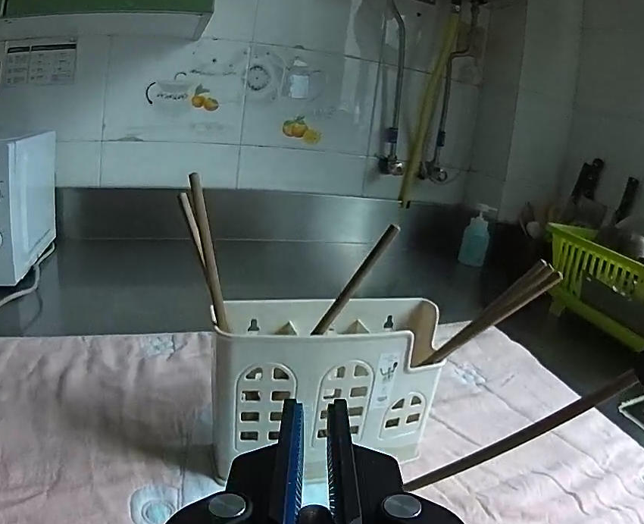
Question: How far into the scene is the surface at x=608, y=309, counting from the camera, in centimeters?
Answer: 73.8

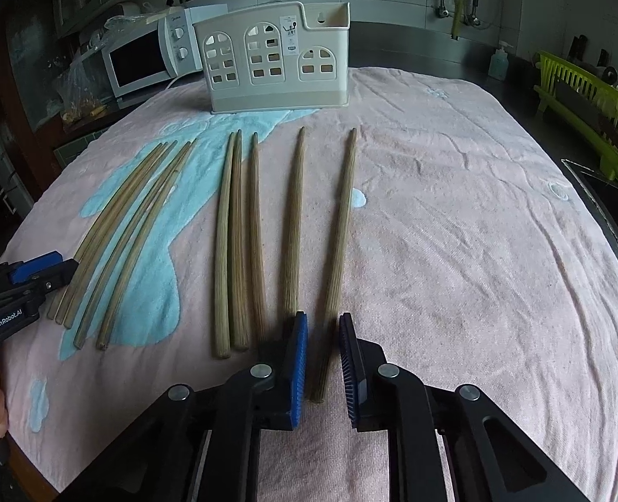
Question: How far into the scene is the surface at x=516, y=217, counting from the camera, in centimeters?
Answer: 16.4

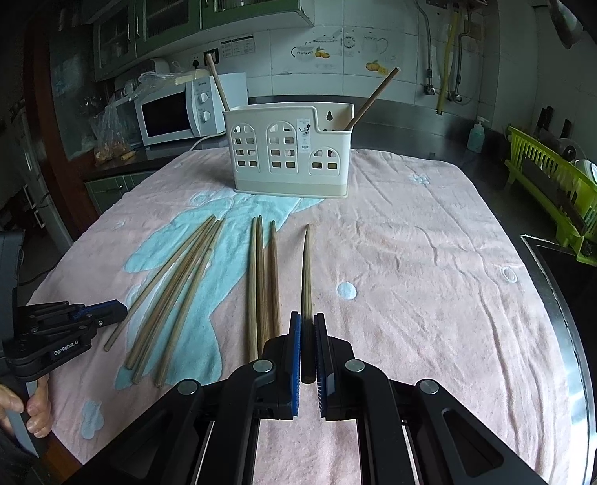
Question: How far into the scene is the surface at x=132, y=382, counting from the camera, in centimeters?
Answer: 15.3

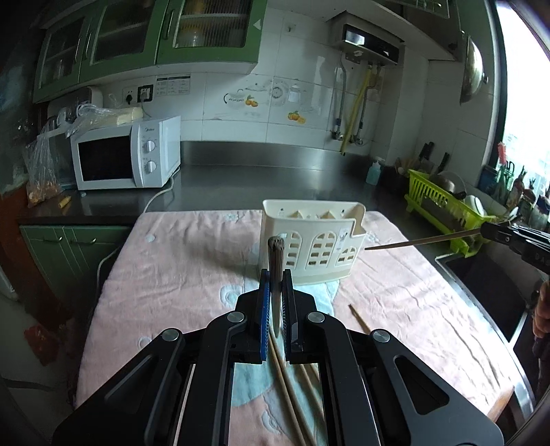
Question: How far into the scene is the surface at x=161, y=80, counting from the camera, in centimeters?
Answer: 73.9

